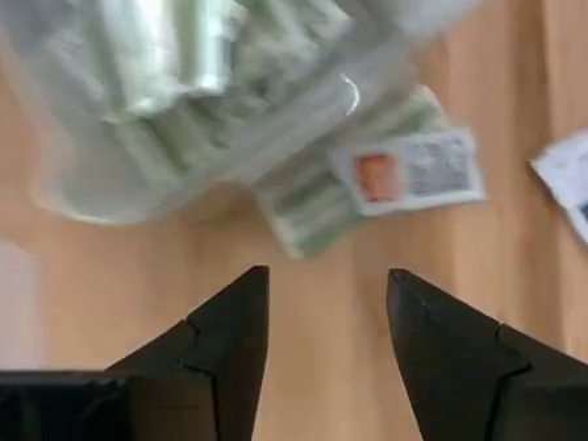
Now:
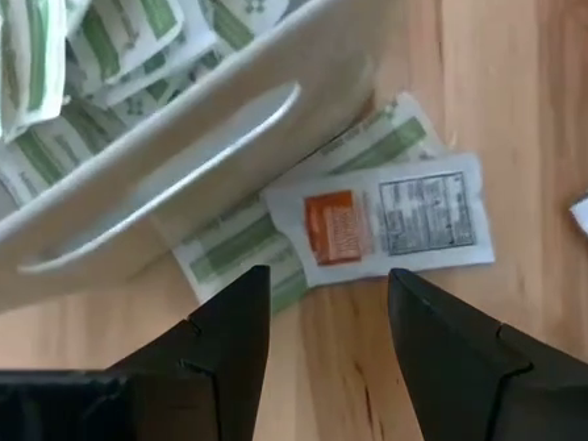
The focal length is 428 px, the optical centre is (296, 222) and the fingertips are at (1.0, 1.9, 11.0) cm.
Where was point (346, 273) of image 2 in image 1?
[385, 208]
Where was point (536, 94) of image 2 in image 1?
[508, 88]
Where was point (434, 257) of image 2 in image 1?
[444, 196]
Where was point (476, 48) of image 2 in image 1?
[470, 56]
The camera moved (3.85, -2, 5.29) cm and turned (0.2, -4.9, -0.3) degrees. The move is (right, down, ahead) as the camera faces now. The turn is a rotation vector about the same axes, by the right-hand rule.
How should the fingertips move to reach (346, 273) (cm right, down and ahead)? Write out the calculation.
Match in image 1: (385, 208)
Lens distortion: small
Corrected for the turn = (385, 208) rotated by (-0.2, 4.9, 0.3) degrees = (424, 210)
Parallax in x = 424 - 346 = 78 px
Pixels from centre = 424 - 296 = 128 px
Depth = (focal length * move right - pixels from centre * move ahead) / parallax = (428 * 3.85 - 128 * 5.29) / 78 = (1647.8 - 677.12) / 78 = 970.68 / 78 = 12.4 cm
Right of the camera = (x - centre x) * depth / focal length = (346 - 296) * 12.4 / 428 = 1.4 cm
Down from the camera = (y - centre y) * depth / focal length = (273 - 222) * 12.4 / 428 = 1.5 cm
Offset = (right, down, depth) - fingertips = (1.4, 1.5, 12.4) - (1.0, 1.9, 11.0) = (0.4, -0.4, 1.4) cm
Between the fingers? no
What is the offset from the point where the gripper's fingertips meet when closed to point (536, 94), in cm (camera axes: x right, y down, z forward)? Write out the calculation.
Match in image 1: (508, 88)
Lens distortion: small, but there's too little parallax to triangulate reliably
Estimated depth ≈ 12.3 cm
Right of the camera = (x - centre x) * depth / focal length = (536 - 296) * 12.3 / 428 = 6.9 cm
Down from the camera = (y - centre y) * depth / focal length = (94 - 222) * 12.3 / 428 = -3.7 cm
Offset = (right, down, depth) - fingertips = (6.9, -3.7, 12.3) - (1.0, 1.9, 11.0) = (5.9, -5.6, 1.3) cm
Between the fingers? no
